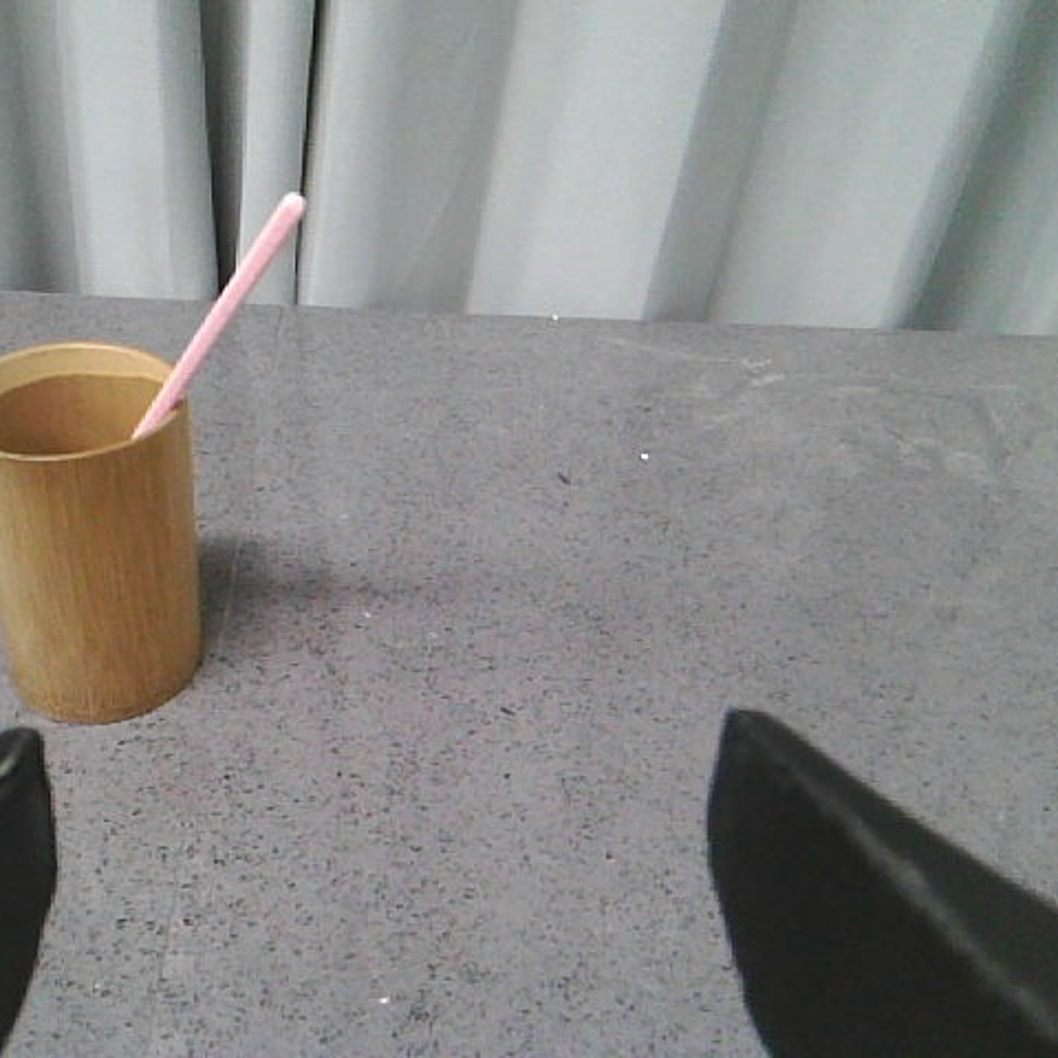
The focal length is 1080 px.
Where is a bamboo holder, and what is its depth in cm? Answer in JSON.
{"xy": [80, 512], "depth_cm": 36.3}
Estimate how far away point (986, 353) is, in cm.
71.7
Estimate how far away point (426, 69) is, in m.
0.659
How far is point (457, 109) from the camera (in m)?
0.683
